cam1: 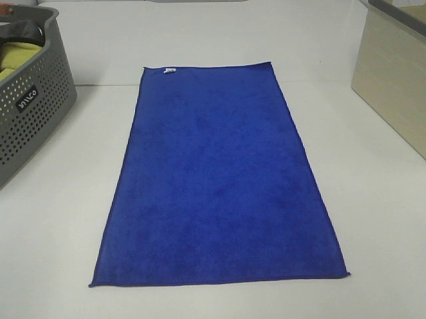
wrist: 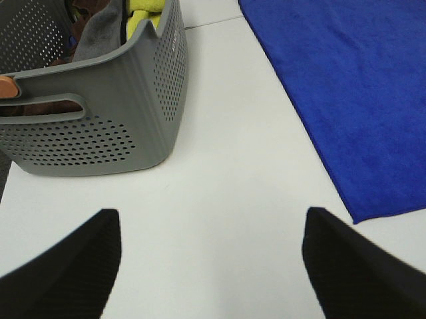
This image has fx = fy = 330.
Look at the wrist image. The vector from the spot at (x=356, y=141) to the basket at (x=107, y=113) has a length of 13 inches.
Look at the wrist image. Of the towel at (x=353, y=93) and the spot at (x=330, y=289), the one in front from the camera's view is the spot at (x=330, y=289).
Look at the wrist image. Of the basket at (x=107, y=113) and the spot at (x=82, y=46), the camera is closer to the basket at (x=107, y=113).
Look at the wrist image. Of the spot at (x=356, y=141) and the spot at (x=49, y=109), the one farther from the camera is the spot at (x=356, y=141).
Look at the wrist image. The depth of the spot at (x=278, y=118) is 19 inches.
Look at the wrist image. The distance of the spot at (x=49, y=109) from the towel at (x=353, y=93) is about 17 inches.
